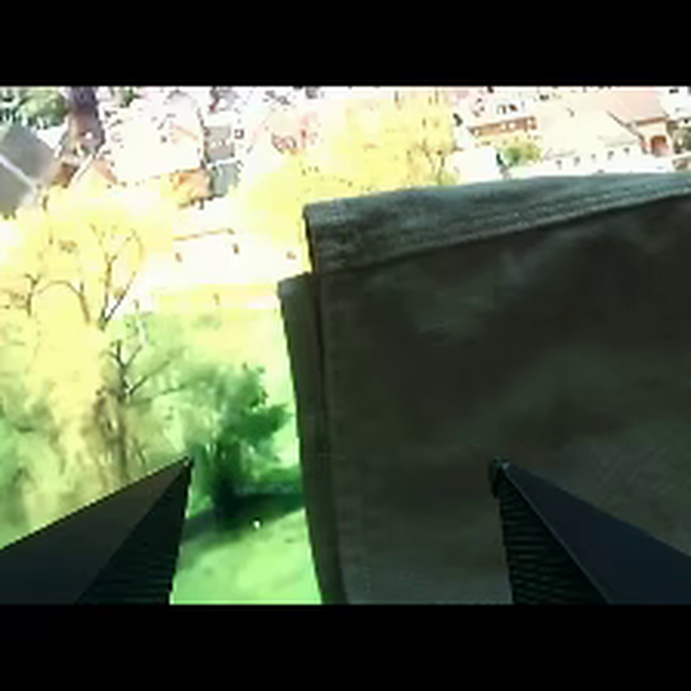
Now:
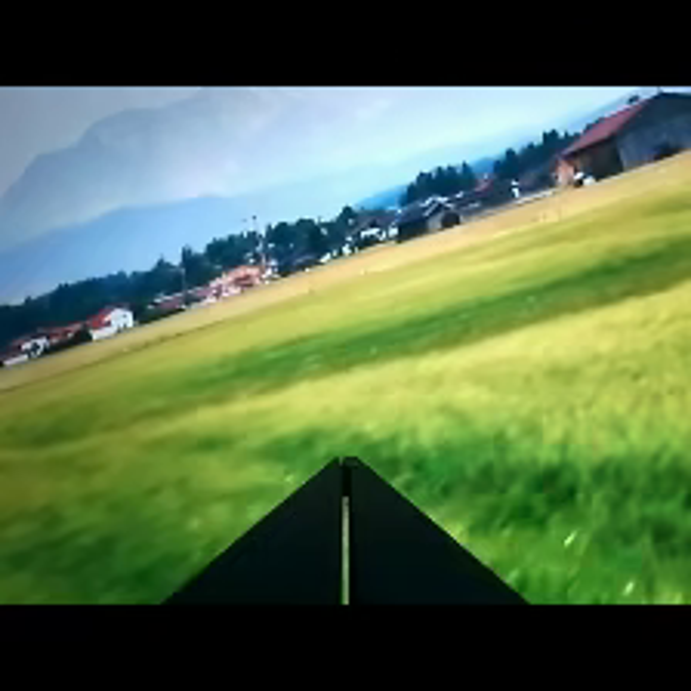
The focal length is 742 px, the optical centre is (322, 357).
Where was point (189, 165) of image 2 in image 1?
out of view
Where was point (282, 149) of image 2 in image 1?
out of view
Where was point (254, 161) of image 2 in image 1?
out of view
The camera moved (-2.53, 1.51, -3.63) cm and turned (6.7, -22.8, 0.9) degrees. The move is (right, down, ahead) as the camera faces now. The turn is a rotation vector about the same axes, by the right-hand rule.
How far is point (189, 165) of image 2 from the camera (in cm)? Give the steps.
In image 1: out of view, so can't triangulate
Depth ≈ 47.8 cm
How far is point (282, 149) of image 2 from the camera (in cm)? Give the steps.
In image 1: out of view, so can't triangulate
Depth ≈ 46.1 cm
